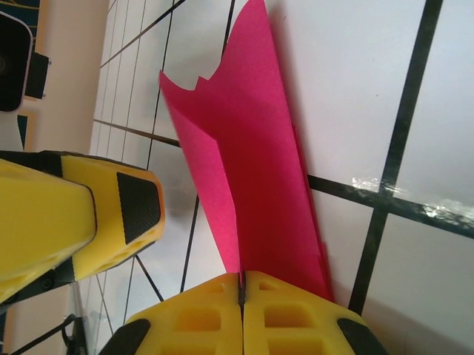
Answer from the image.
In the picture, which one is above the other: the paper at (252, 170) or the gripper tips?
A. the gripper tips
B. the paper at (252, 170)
B. the paper at (252, 170)
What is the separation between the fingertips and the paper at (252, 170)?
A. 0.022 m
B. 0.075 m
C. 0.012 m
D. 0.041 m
D. 0.041 m
